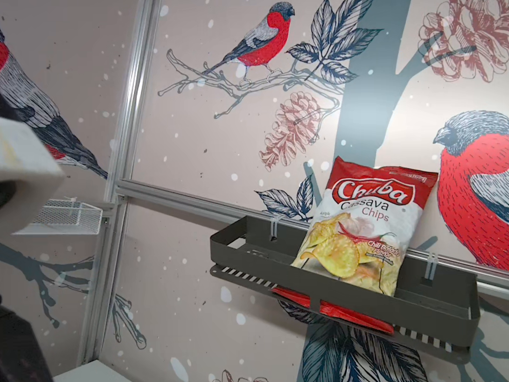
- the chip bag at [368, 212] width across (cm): 15.8
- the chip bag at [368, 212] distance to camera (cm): 49.0
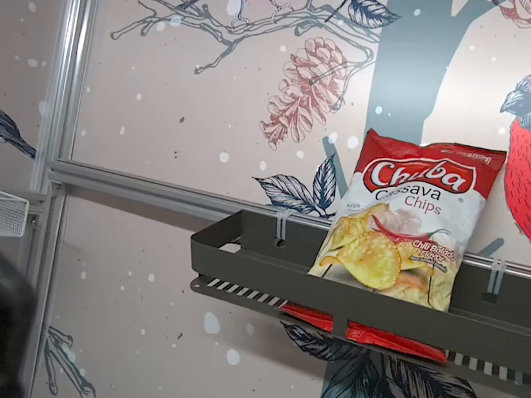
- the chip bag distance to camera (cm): 49.4
